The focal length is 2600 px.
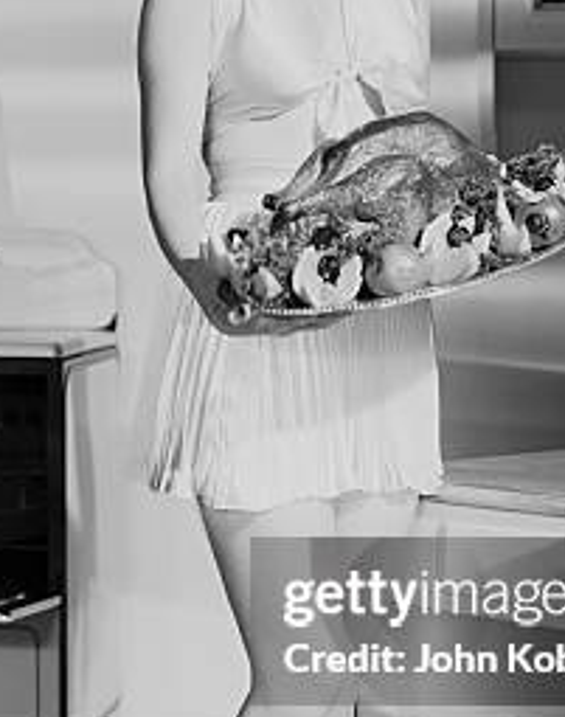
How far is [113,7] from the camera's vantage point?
4478 mm

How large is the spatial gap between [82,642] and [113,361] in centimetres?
52

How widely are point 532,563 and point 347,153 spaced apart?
69 cm

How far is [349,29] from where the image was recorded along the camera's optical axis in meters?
3.06

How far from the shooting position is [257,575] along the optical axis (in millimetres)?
3051

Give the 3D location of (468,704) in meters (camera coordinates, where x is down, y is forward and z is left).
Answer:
(0.60, 4.52, -0.32)

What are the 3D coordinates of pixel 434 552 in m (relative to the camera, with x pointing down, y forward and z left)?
(0.25, 3.29, -0.19)

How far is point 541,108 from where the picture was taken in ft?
14.4

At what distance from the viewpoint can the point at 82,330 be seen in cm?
446

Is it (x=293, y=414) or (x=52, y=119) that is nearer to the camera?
(x=293, y=414)

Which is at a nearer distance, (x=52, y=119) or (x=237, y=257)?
(x=237, y=257)

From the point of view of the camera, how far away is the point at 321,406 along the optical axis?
10.0 feet

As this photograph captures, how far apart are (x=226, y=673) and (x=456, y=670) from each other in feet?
1.33

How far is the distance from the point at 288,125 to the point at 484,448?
151 centimetres

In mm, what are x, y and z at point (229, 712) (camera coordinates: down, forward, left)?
(618, 4541, 93)

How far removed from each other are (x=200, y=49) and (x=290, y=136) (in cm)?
15

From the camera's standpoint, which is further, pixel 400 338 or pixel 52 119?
pixel 52 119

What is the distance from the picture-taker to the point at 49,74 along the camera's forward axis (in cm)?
449

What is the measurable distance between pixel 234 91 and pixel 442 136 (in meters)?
0.30

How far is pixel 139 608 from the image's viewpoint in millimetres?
4539

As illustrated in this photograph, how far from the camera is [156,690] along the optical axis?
179 inches
